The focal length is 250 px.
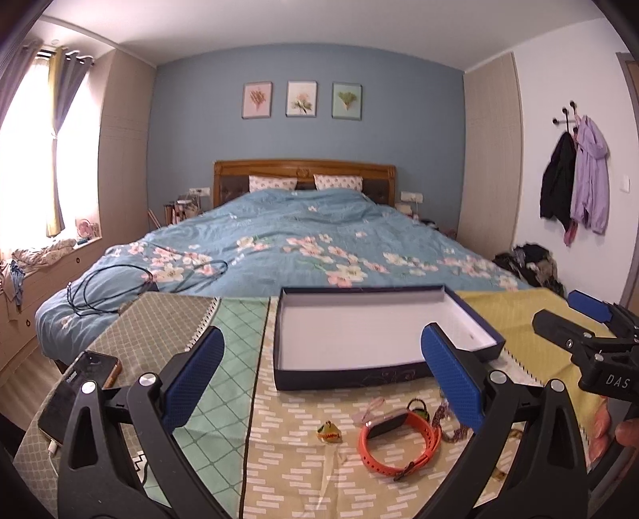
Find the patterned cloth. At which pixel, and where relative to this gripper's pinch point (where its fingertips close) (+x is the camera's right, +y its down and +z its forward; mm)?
(303,451), offset (-15, 129, 29)

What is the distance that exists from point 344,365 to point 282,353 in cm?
7.7

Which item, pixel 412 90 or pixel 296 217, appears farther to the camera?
pixel 412 90

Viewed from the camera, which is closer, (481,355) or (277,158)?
(481,355)

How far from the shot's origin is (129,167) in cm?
188.3

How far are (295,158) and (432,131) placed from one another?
1514 millimetres

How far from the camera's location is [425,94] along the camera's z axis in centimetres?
209.1

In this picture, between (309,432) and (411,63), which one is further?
(411,63)

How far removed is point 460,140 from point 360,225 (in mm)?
1943

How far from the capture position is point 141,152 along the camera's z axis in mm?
2030

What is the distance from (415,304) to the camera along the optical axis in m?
0.41

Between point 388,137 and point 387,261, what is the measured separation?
1850 mm

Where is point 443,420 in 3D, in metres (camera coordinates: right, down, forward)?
(0.122, 0.164, 0.184)

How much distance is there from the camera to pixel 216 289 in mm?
555

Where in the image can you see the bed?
[300, 236]

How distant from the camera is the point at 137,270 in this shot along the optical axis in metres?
0.66

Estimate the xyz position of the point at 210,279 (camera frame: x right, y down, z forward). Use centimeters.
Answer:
(-33.9, 6.7, 69.2)

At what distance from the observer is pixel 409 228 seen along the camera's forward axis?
57.35 inches

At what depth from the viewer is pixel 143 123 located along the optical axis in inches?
75.84
